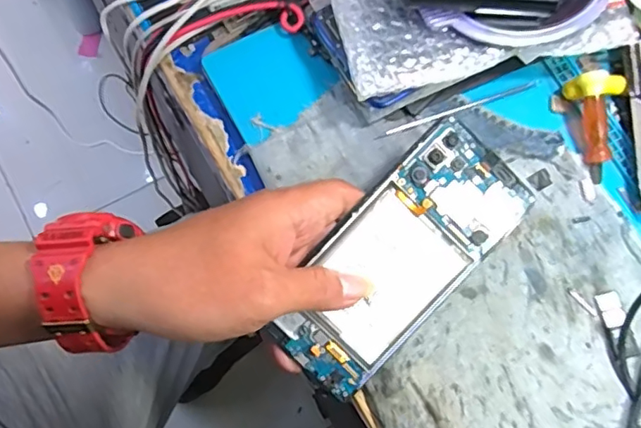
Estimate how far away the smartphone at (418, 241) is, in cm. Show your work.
Edges: (496, 154), (295, 362)
Physical span across the view: about 15.6 cm
Span in pixels = sqrt((496 - 295)^2 + (362 - 154)^2) = 289 px
Focal length: about 550 px
Distance from the camera = focal length * physical span / span in pixels = 550 * 15.6 / 289 = 29.7 cm
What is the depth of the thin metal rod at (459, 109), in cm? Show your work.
Edges: (379, 137), (535, 85)
Physical span across the view: about 10.2 cm
Span in pixels = sqrt((535 - 379)^2 + (137 - 85)^2) = 164 px
Distance from the camera = focal length * physical span / span in pixels = 550 * 10.2 / 164 = 34.2 cm
